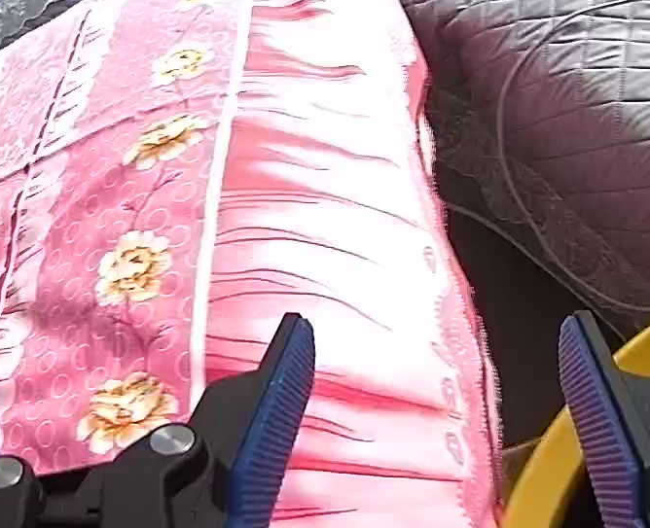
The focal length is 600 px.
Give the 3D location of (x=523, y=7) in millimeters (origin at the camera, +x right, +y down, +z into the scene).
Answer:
(185, -245, 512)

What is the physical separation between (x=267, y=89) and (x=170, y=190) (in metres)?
0.093

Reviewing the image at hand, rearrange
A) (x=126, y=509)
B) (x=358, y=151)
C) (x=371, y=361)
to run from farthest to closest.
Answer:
(x=358, y=151), (x=371, y=361), (x=126, y=509)

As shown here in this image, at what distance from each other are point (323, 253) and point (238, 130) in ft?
0.319

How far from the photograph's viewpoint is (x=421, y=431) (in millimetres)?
279

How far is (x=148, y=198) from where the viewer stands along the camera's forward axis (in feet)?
1.095

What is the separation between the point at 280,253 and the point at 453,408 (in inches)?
4.65

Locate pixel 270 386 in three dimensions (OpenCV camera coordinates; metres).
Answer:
(-0.010, 0.021, 0.101)

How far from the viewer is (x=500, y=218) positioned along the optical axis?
25.66 inches

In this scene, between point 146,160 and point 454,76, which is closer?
point 146,160

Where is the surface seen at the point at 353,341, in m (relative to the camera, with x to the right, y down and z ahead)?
(0.013, 0.037, 0.283)

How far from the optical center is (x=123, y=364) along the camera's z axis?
0.279 metres

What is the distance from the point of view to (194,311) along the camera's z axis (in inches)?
10.90

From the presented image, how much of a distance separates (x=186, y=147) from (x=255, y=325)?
132 millimetres

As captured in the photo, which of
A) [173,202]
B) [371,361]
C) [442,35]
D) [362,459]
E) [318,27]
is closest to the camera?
[362,459]

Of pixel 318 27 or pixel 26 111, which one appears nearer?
pixel 318 27

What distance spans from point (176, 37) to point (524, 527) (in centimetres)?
39.6

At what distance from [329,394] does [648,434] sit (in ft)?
0.616

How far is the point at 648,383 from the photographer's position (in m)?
0.090

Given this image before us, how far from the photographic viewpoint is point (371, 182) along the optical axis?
13.69 inches

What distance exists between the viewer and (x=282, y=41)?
0.403 meters

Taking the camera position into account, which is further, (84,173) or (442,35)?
(442,35)

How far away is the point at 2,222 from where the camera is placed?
40.8cm
